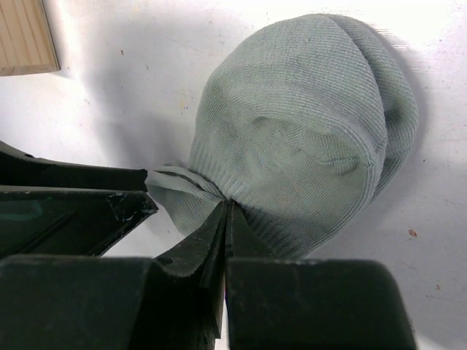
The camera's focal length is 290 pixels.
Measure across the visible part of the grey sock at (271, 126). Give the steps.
True size: about 7.7 cm
Edge pixels: (215, 71), (357, 212)
Size in pixels = sqrt((357 - 215)^2 + (212 - 71)^2) = 200 px
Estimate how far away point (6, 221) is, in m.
0.124
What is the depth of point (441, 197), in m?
0.089
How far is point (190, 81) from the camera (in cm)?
14.2
